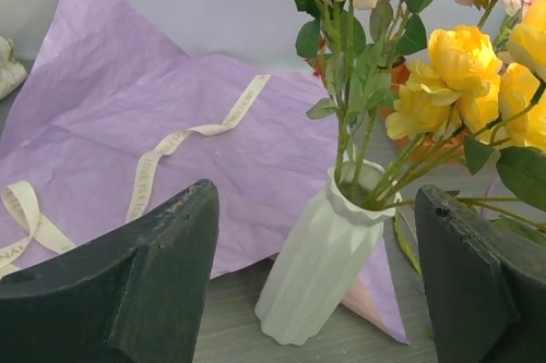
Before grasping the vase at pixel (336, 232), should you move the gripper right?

Yep

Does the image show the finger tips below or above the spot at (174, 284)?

In the image, the finger tips are above the spot at (174, 284).

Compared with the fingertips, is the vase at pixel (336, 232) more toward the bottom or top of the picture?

The vase at pixel (336, 232) is closer to the bottom edge than the fingertips.

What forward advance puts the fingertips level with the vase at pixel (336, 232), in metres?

Around 0.118 m to go.

